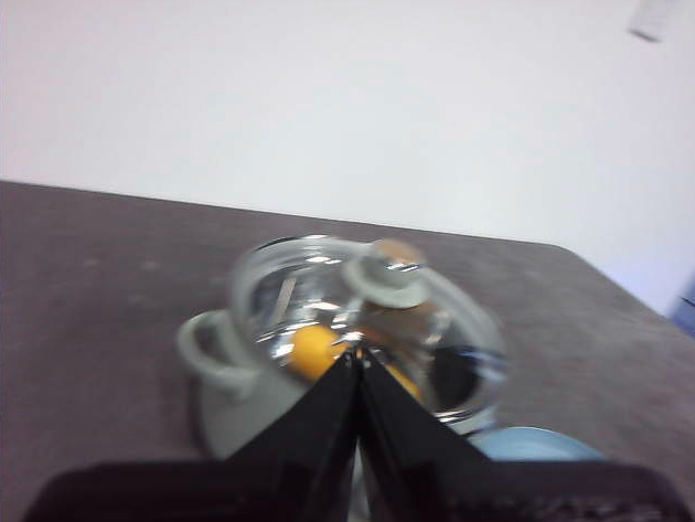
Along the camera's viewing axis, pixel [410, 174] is 95.6 centimetres out.
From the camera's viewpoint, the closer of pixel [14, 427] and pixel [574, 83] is pixel [14, 427].
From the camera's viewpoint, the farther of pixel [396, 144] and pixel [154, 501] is pixel [396, 144].
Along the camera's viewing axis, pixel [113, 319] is 51.8 centimetres out.
